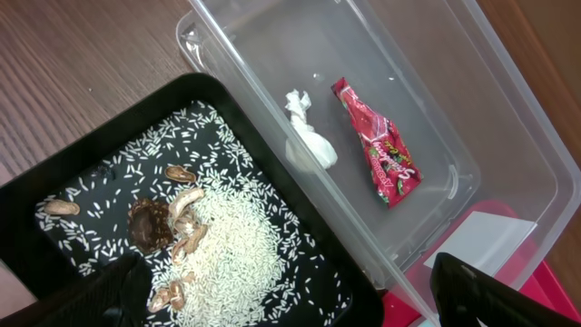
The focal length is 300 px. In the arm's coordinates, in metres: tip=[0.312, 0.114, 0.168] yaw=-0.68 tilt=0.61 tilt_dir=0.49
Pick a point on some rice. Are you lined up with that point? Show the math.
Rice: at (227, 245)
Going straight down, the gripper lands at: (236, 220)
Error right in the image ≈ -0.007 m
Error up in the image ≈ -0.021 m
Image right, in the arm's axes = (cos(yaw), sin(yaw)) = (cos(-0.68), sin(-0.68)) = (0.778, -0.629)
Image up, in the arm's axes = (-sin(yaw), cos(yaw)) = (0.629, 0.778)
Move = error right × image right + error up × image up = -0.007 × (0.778, -0.629) + (-0.021) × (0.629, 0.778) = (-0.019, -0.012) m
New position = tip + move = (0.312, 0.114) + (-0.019, -0.012) = (0.293, 0.102) m
Length of the move = √((-0.019)² + (-0.012)²) = 0.022 m
Lined up (within 0.02 m)? 0.022 ≥ 0.02, so no
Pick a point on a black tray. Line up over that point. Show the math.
Black tray: at (109, 136)
Going straight down, the gripper lands at: (236, 220)
Error right in the image ≈ -0.100 m
Error up in the image ≈ 0.065 m
Image right, in the arm's axes = (cos(yaw), sin(yaw)) = (cos(-0.68), sin(-0.68)) = (0.778, -0.629)
Image up, in the arm's axes = (-sin(yaw), cos(yaw)) = (0.629, 0.778)
Move = error right × image right + error up × image up = -0.100 × (0.778, -0.629) + 0.065 × (0.629, 0.778) = (-0.037, 0.113) m
New position = tip + move = (0.312, 0.114) + (-0.037, 0.113) = (0.275, 0.227) m
Length of the move = √((-0.037)² + 0.113²) = 0.119 m
Lined up before moving (within 0.02 m)? 0.119 ≥ 0.02, so no
